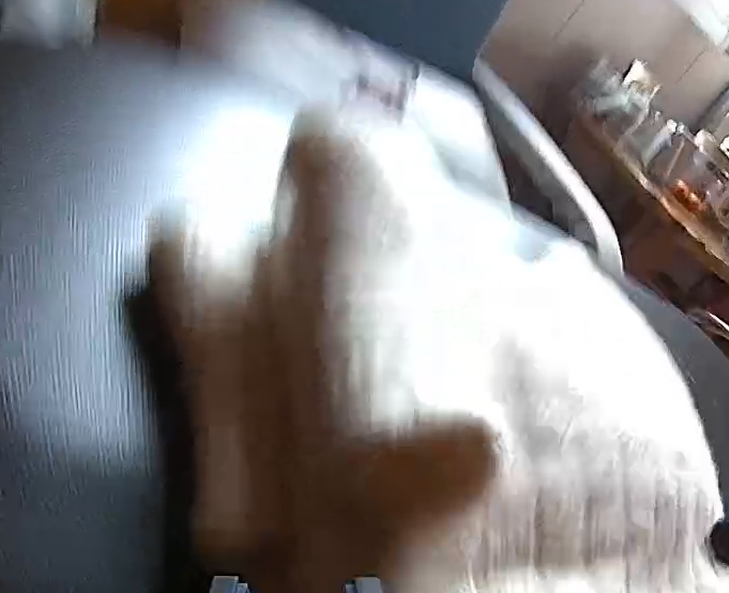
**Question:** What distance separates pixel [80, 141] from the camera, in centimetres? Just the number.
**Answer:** 31.8

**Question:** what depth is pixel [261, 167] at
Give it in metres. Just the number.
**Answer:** 0.395

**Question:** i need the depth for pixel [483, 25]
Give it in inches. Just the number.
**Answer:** 41.5

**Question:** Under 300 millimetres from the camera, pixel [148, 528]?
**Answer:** Yes

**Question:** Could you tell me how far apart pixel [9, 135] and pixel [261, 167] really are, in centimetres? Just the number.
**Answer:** 15.3

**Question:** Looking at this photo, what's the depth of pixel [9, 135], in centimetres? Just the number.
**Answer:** 29.1

